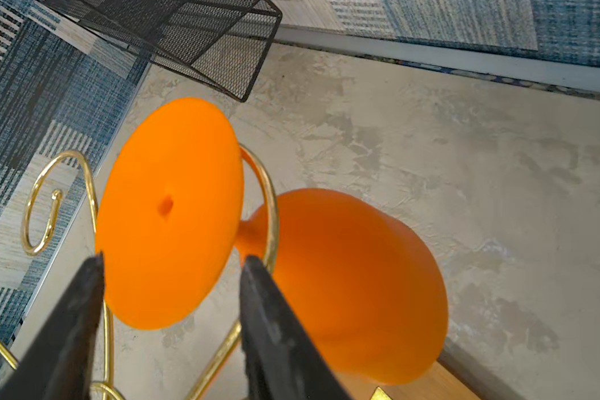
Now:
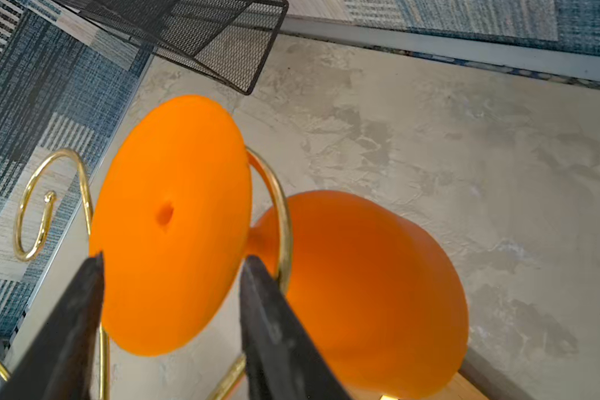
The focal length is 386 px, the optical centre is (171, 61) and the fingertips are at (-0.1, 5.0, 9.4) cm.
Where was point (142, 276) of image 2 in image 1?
[145, 263]
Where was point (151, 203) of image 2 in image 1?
[154, 196]
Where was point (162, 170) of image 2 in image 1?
[163, 165]
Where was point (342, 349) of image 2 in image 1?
[331, 337]
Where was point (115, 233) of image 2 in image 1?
[120, 225]
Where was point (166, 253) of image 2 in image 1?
[167, 241]
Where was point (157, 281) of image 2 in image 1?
[160, 263]
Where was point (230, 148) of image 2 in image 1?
[225, 146]
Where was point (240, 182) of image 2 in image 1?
[234, 177]
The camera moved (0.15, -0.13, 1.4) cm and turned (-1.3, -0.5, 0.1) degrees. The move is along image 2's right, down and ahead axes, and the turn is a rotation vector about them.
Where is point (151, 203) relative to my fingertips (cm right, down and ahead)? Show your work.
Same point in image 1: (154, 196)
Lens distortion: small
Corrected for the turn = (154, 196) rotated by (1.3, 0.5, -0.1) degrees = (158, 186)
Parallax in y = 186 - 203 = -17 px
Pixels from centre = 186 - 61 = 125 px
Depth = (focal length · move down - pixels from centre · move ahead) / parallax = (386 · (-0.13) - 125 · 1.4) / (-17) = (-50.18 - 175) / (-17) = -225.18 / (-17) = 13.2 cm
Right of the camera ≈ -0.7 cm
Down from the camera ≈ 4.6 cm
Offset = (right, down, depth) - fingertips = (-0.7, 4.6, 13.2) - (-0.1, 5.0, 9.4) = (-0.6, -0.4, 3.8) cm
Would the fingertips close on that exact spot? no
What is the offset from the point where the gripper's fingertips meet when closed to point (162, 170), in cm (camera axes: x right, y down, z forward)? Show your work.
Same point in image 1: (163, 165)
Lens distortion: small
Corrected for the turn = (163, 165) rotated by (1.3, 0.5, -0.1) degrees = (167, 156)
Parallax in y = 156 - 170 = -14 px
Pixels from centre = 156 - 61 = 95 px
Depth = (focal length · move down - pixels from centre · move ahead) / parallax = (386 · (-0.13) - 95 · 1.4) / (-14) = (-50.18 - 133) / (-14) = -183.18 / (-14) = 13.1 cm
Right of the camera ≈ -0.3 cm
Down from the camera ≈ 3.4 cm
Offset = (right, down, depth) - fingertips = (-0.3, 3.4, 13.1) - (-0.1, 5.0, 9.4) = (-0.2, -1.6, 3.7) cm
Would the fingertips close on that exact spot? no
